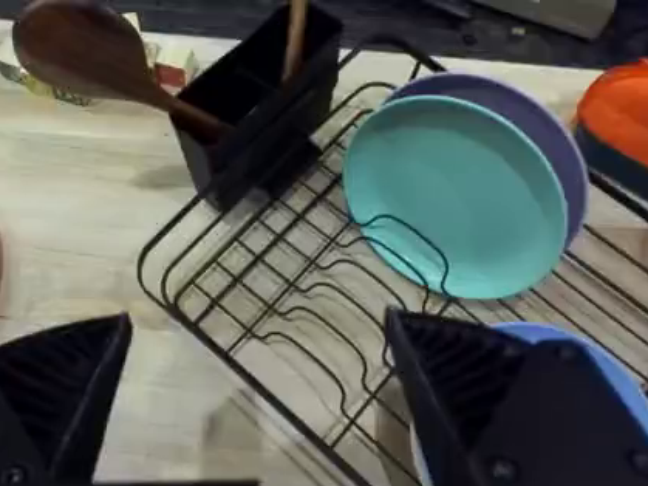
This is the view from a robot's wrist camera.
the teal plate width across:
6.8 inches
